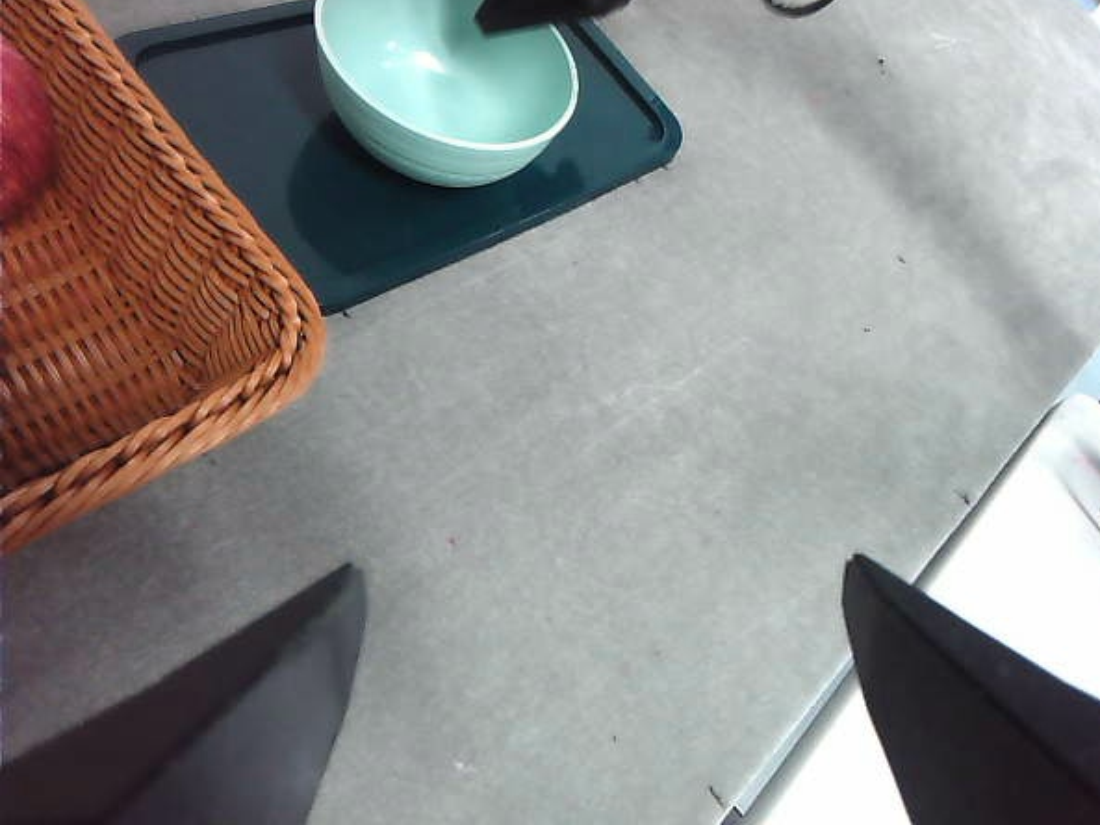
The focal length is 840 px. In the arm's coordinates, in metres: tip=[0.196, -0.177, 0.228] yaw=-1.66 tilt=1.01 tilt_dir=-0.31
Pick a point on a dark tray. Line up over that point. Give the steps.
Dark tray: at (360, 230)
Where the gripper would land: (408, 805)
Offset right in the image ≈ -0.056 m
Offset up in the image ≈ 0.229 m
Image right, in the arm's axes = (cos(yaw), sin(yaw)) = (cos(-1.66), sin(-1.66)) = (-0.089, -0.996)
Image up, in the arm's axes = (-sin(yaw), cos(yaw)) = (0.996, -0.089)
Move = offset right × image right + offset up × image up = -0.056 × (-0.089, -0.996) + 0.229 × (0.996, -0.089) = (0.233, 0.035) m
Goal = tip + move = (0.196, -0.177) + (0.233, 0.035) = (0.429, -0.142) m
Distance to move = √(0.233² + 0.035²) = 0.236 m
Already lined up (within 0.02 m)? 0.236 ≥ 0.02, so no
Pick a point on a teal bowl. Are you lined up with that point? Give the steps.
Teal bowl: at (451, 102)
Where the gripper would land: (408, 805)
Offset right in the image ≈ -0.025 m (as if seen from straight overhead; perspective puts the point's pixel right of the landing spot)
Offset up in the image ≈ 0.326 m
Image right, in the arm's axes = (cos(yaw), sin(yaw)) = (cos(-1.66), sin(-1.66)) = (-0.089, -0.996)
Image up, in the arm's axes = (-sin(yaw), cos(yaw)) = (0.996, -0.089)
Move = offset right × image right + offset up × image up = -0.025 × (-0.089, -0.996) + 0.326 × (0.996, -0.089) = (0.327, -0.004) m
Goal = tip + move = (0.196, -0.177) + (0.327, -0.004) = (0.523, -0.181) m
Distance to move = √(0.327² + (-0.004)²) = 0.327 m
Lined up (within 0.02 m)? 0.327 ≥ 0.02, so no
